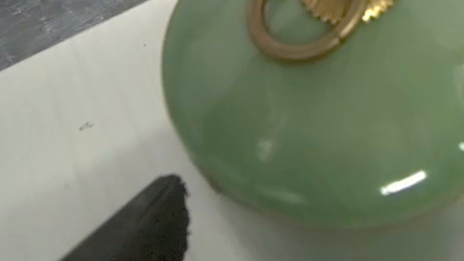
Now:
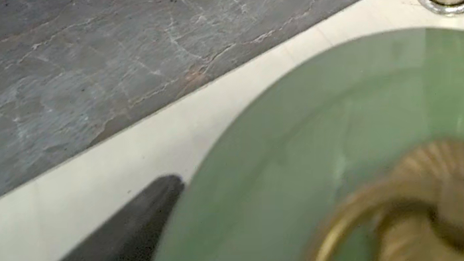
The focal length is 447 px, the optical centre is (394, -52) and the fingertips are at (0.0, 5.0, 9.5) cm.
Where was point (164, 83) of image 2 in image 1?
out of view
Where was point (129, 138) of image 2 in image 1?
[141, 11]
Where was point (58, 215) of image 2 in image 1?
[92, 63]
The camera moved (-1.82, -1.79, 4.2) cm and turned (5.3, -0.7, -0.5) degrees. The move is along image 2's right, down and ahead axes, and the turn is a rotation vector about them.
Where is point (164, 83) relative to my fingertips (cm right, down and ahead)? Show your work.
In image 1: out of view, so can't triangulate
Depth by eye ≈ 24.8 cm
Right of the camera ≈ -12.8 cm
Down from the camera ≈ 7.1 cm
Offset = (right, down, depth) - fingertips = (-12.8, 7.1, 24.8) - (0.0, 5.0, 9.5) = (-12.8, 2.1, 15.3) cm
Would closing now pinch that exact spot? no
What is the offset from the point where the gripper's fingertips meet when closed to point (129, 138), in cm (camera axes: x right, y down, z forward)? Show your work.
In image 1: (141, 11)
Lens distortion: small, but non-square pixels can throw off triangulation
Depth by eye ≈ 15.4 cm
Right of the camera ≈ -9.2 cm
Down from the camera ≈ 6.2 cm
Offset = (right, down, depth) - fingertips = (-9.2, 6.2, 15.4) - (0.0, 5.0, 9.5) = (-9.2, 1.2, 5.9) cm
Would closing now pinch that exact spot? no
